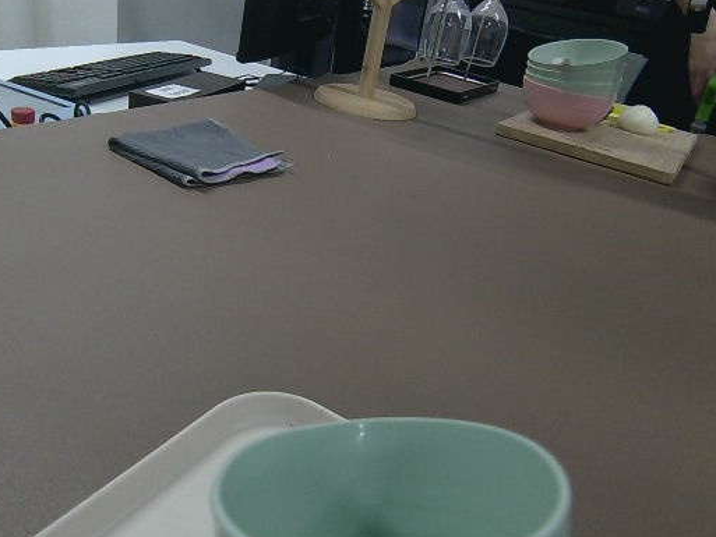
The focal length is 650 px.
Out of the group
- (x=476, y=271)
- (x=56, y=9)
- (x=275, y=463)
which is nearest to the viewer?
(x=275, y=463)

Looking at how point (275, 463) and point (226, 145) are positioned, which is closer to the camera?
point (275, 463)

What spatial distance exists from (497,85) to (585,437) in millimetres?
990

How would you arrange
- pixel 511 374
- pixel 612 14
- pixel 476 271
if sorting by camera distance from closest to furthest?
pixel 511 374
pixel 476 271
pixel 612 14

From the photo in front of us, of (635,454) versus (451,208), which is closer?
(635,454)

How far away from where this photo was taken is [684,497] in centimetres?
31.7

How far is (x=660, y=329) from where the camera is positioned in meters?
0.470

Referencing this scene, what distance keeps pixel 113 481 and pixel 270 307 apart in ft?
0.545

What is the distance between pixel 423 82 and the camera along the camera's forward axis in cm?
106.9

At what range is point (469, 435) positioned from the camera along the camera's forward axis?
167 mm

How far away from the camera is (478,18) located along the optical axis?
44.27 inches

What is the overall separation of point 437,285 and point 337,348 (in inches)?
4.81

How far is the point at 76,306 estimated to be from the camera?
1.201 feet

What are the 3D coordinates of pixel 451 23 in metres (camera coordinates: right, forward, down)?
(0.159, 1.100, -0.417)

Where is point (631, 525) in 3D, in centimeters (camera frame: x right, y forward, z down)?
(12.2, 29.4, 11.4)

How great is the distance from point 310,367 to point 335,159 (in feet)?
1.224

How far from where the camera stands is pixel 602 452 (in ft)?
1.102

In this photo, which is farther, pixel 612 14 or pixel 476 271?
pixel 612 14

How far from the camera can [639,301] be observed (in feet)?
1.655

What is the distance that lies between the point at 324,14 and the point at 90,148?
0.695 m

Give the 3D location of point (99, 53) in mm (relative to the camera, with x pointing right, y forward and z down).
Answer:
(-564, 1391, -469)

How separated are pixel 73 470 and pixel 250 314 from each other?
148 millimetres

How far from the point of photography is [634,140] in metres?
0.950
